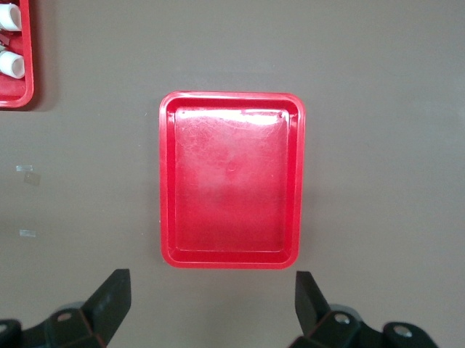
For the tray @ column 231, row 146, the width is 263 mm.
